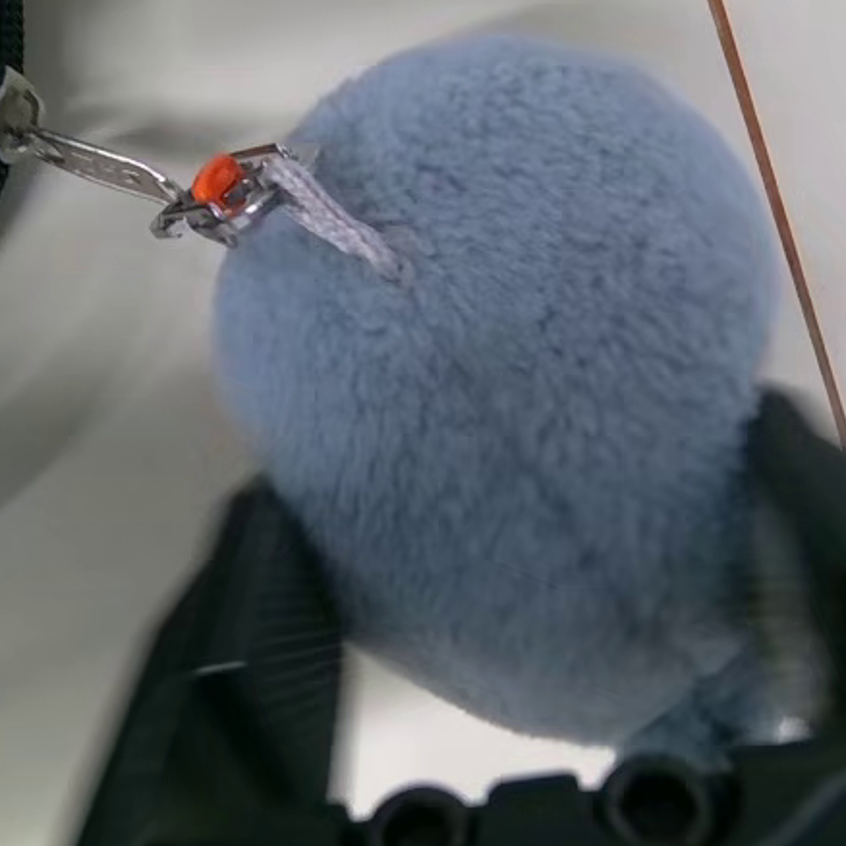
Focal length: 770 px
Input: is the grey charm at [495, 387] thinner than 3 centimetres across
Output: No.
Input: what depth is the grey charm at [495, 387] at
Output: ~7.9 centimetres.
